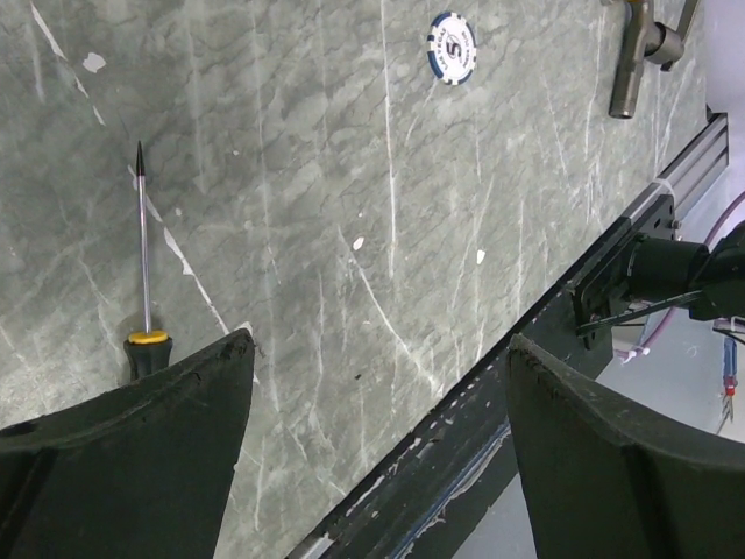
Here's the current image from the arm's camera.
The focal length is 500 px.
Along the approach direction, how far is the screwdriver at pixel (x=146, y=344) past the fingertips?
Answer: 24 mm
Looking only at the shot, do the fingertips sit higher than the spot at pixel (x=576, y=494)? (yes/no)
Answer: Yes
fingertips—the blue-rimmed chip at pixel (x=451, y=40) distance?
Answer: 217 mm
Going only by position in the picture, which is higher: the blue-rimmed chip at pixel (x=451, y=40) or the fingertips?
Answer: The blue-rimmed chip at pixel (x=451, y=40)
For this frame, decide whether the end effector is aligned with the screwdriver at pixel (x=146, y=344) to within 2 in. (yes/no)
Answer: No
